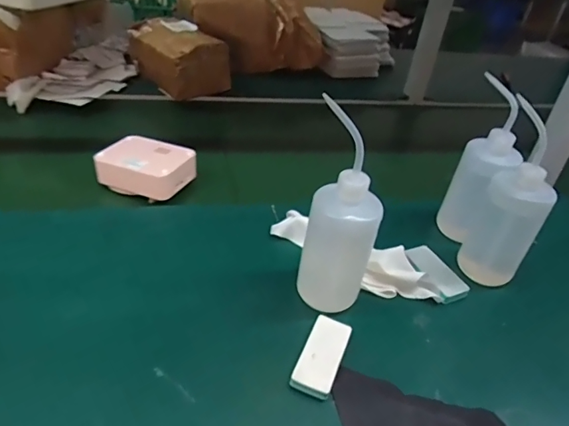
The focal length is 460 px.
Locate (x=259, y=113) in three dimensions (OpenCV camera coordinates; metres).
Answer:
(-0.056, -0.222, 1.029)

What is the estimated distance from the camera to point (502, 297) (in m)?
0.619

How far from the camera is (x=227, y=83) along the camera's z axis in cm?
101.6

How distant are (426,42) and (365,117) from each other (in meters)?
0.226

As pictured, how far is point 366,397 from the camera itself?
1.524 ft

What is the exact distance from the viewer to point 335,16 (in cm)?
134.5

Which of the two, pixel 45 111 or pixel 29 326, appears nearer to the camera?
pixel 29 326

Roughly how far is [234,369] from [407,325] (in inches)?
8.44

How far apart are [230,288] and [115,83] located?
0.610 metres

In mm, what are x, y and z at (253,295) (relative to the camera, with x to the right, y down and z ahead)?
(-37, 100, 562)

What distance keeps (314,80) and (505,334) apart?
76.5cm

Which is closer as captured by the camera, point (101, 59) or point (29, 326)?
point (29, 326)

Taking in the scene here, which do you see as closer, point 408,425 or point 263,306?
point 408,425

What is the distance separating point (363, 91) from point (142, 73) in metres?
0.592

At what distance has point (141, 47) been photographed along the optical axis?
0.984 m

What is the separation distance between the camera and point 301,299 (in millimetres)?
556

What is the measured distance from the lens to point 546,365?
631mm

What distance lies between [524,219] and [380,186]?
1.069ft

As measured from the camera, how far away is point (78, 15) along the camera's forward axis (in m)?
1.090

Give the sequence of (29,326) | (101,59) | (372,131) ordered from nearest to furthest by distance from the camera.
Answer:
1. (29,326)
2. (101,59)
3. (372,131)

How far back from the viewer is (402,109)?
111.4cm

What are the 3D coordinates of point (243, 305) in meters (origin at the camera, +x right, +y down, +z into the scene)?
(-0.049, 0.110, 0.550)

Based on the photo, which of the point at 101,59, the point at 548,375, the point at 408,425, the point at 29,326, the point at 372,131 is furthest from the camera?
the point at 372,131
